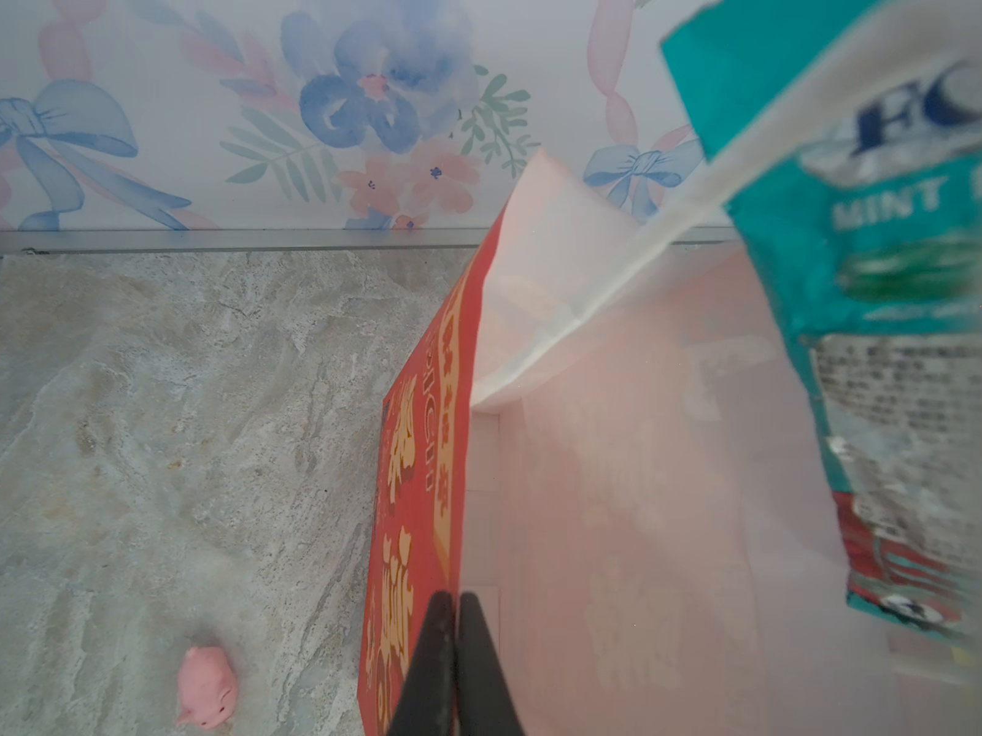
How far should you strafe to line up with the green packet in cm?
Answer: 6.4 centimeters right.
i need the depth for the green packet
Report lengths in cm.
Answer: 6.4 centimeters.
